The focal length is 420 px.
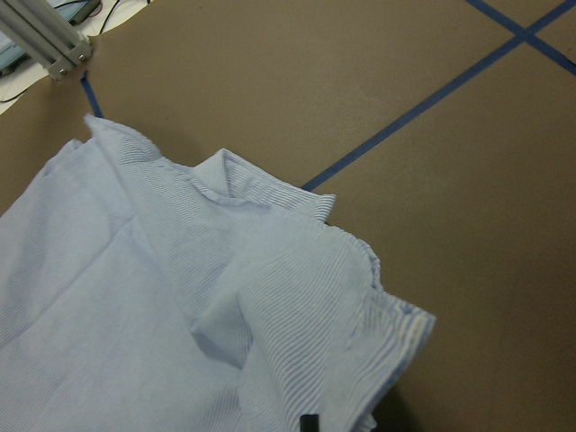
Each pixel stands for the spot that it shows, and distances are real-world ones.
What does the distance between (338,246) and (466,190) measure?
152mm

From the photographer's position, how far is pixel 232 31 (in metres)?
0.505

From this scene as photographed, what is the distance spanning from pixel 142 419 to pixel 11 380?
14.5cm

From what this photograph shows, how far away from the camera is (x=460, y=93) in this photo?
1.216ft

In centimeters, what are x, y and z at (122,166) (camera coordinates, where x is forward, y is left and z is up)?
(37.6, 15.0, 4.4)

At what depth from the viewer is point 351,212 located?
35.8 cm

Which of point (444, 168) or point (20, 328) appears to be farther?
point (20, 328)

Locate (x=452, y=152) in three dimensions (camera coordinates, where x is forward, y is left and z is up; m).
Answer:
(0.351, -0.138, 0.052)

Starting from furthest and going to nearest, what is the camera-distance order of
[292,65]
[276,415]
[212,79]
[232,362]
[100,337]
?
[212,79]
[292,65]
[100,337]
[232,362]
[276,415]

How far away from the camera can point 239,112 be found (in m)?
0.449

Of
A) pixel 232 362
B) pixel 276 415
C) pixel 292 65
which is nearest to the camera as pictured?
pixel 276 415

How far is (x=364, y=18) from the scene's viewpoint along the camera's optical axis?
1.453 ft

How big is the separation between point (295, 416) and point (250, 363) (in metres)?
0.058

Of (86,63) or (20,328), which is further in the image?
(86,63)

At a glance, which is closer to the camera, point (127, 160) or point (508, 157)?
point (508, 157)

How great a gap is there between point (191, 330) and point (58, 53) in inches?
17.56

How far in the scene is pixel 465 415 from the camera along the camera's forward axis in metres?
0.275

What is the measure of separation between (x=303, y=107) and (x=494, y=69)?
177 mm

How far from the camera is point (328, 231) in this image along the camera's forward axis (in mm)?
257

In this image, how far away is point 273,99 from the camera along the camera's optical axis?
0.440 m

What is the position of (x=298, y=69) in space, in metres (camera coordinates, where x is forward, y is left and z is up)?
(0.446, -0.010, 0.155)

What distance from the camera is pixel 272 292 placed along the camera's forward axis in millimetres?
239

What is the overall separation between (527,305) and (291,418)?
192mm
